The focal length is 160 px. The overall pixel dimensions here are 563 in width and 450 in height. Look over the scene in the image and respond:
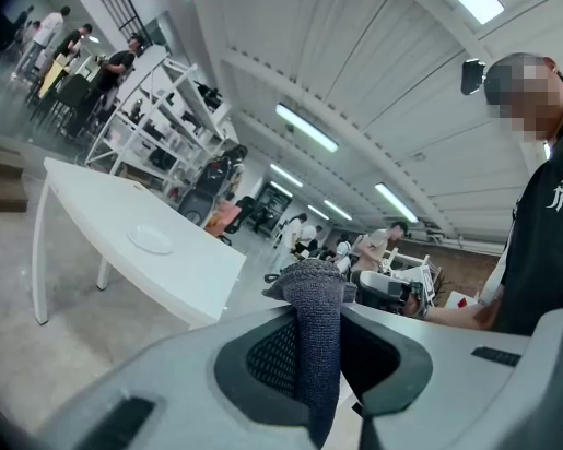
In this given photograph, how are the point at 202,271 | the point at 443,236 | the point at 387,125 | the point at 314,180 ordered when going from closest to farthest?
the point at 202,271, the point at 387,125, the point at 443,236, the point at 314,180

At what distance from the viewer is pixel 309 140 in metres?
3.53

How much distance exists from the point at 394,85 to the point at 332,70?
80.4 cm

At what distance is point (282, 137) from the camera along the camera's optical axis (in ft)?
13.65

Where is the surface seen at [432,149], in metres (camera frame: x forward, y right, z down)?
(1.559, 2.021, -1.066)

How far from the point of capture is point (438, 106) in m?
1.03

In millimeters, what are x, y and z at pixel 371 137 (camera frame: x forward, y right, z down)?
(2231, 1413, -1455)

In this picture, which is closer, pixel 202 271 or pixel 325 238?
pixel 202 271

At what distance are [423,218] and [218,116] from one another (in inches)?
212.80

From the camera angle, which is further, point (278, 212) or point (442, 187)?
point (278, 212)

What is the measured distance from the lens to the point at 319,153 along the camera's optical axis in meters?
3.81

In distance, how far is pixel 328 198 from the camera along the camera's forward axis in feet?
16.92

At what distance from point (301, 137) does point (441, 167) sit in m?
2.98

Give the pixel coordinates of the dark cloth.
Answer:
(315,347)

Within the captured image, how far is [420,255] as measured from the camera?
10.825 feet

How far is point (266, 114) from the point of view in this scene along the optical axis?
11.654 ft

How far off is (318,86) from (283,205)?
12.944 ft

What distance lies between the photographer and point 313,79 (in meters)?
1.88
